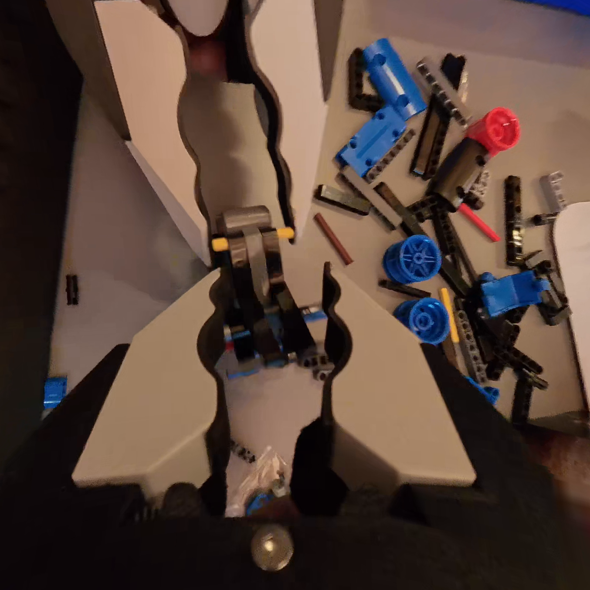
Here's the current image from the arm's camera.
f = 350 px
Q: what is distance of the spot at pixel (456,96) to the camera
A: It's about 26.2 cm away.
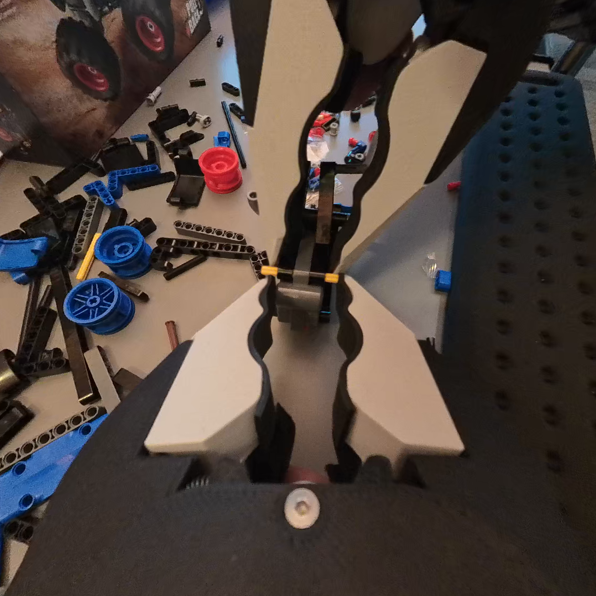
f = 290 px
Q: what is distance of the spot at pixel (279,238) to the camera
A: It's about 13.6 cm away.
